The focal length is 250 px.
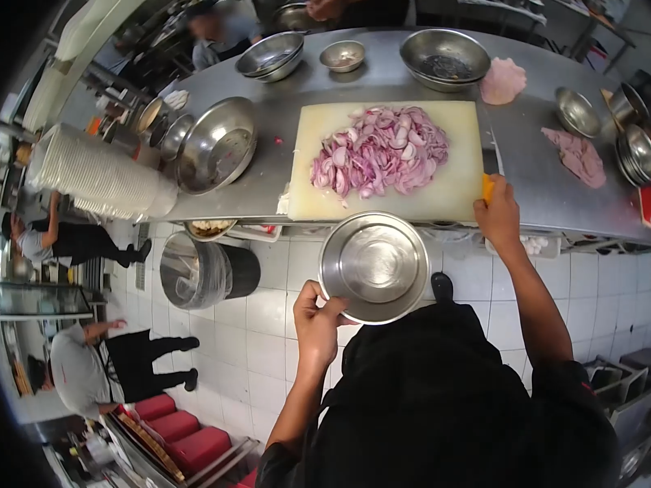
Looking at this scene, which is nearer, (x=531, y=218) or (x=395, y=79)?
(x=531, y=218)

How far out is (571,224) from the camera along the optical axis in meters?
0.393

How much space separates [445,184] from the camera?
45.4 centimetres

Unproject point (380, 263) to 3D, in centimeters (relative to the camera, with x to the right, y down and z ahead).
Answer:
(9.7, 3.5, 43.4)

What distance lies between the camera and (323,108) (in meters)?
0.555

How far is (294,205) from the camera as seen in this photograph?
1.768 feet

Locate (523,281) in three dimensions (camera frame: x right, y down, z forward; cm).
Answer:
(30.5, 5.9, 29.6)

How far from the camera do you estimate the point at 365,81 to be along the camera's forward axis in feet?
1.921

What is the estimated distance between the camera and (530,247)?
0.894 meters

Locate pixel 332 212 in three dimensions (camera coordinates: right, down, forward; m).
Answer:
(0.014, -0.065, 0.519)

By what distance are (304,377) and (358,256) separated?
230 millimetres

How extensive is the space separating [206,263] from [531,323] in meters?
1.174

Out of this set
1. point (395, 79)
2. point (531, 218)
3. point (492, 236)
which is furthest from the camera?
point (395, 79)

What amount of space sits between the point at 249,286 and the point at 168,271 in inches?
22.69

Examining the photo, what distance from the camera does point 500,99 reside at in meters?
0.445

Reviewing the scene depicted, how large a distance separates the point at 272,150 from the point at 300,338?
50.4 centimetres

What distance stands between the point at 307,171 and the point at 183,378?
75.15 inches

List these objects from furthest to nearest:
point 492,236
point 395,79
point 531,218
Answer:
point 395,79 → point 531,218 → point 492,236

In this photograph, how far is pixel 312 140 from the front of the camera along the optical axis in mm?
552

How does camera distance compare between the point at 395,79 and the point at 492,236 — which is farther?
the point at 395,79

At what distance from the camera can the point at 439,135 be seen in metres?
0.444

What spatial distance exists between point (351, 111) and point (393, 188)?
0.745 ft
